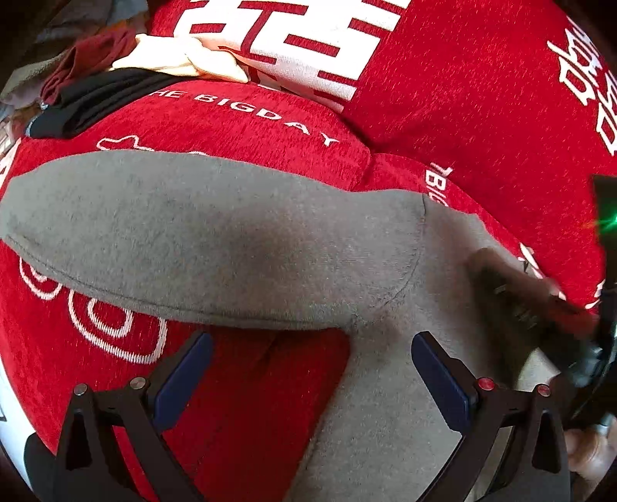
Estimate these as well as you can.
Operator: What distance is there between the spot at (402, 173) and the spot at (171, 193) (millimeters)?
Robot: 282 millimeters
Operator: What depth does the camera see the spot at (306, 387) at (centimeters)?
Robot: 12.4 centimeters
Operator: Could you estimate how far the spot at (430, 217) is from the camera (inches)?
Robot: 8.9 inches
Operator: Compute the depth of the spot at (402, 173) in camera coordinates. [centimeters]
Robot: 29.7 centimeters
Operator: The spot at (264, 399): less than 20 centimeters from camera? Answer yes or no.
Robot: yes
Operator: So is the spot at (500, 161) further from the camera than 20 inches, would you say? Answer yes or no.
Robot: no
